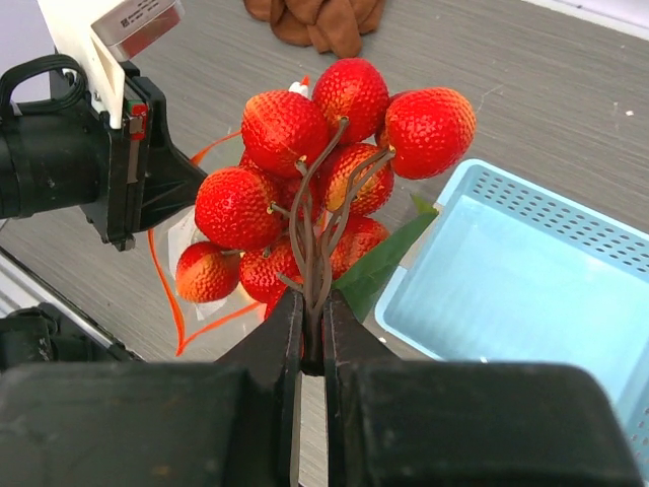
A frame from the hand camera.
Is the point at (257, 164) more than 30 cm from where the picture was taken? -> no
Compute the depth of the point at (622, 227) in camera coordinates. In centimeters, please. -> roughly 38.6 cm
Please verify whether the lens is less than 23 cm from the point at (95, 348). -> no
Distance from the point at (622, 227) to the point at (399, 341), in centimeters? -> roughly 25.8 cm
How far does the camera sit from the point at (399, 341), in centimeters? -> roughly 48.0 cm
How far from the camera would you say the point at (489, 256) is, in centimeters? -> roughly 48.0 cm
